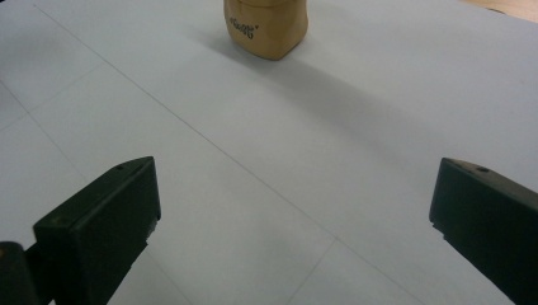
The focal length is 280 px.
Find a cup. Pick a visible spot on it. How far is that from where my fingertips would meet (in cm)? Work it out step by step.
Where the fingertips would meet: at (290, 168), depth ≈ 11.2 cm
Cup: at (265, 24), depth ≈ 24.4 cm
Ahead = object depth − fingertip depth = 24.4 − 11.2 = 13.2 cm
Right of the fingertips ≈ -1.1 cm
Down from the fingertips ≈ -12.0 cm
Total distance = √(ahead² + right² + down²) = √(13.2² + (-1.1)² + (-12.0)²) = 17.9 cm
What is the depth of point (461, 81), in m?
0.25
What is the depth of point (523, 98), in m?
0.23
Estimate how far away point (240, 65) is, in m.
0.28
